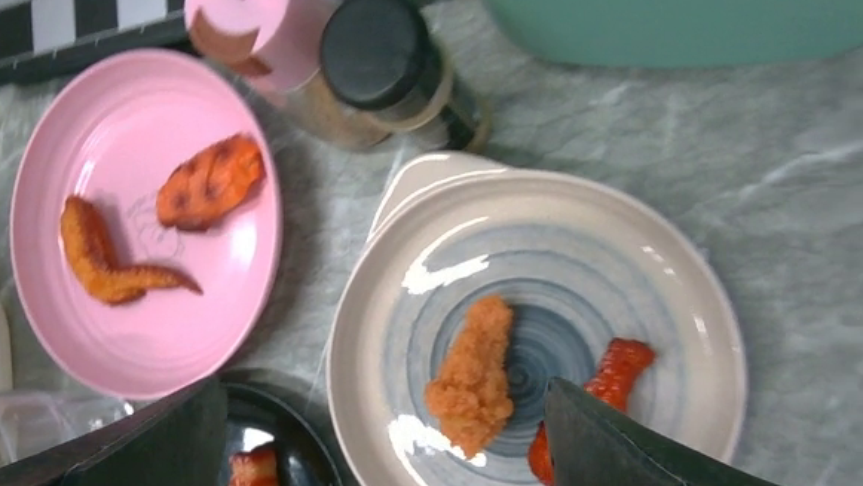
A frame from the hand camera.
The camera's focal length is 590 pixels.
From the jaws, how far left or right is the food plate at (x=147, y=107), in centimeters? left: 15.3
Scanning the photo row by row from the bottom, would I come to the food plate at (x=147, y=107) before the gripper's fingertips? no
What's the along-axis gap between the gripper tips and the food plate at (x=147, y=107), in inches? 9.4
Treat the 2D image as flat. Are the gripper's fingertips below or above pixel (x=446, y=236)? below
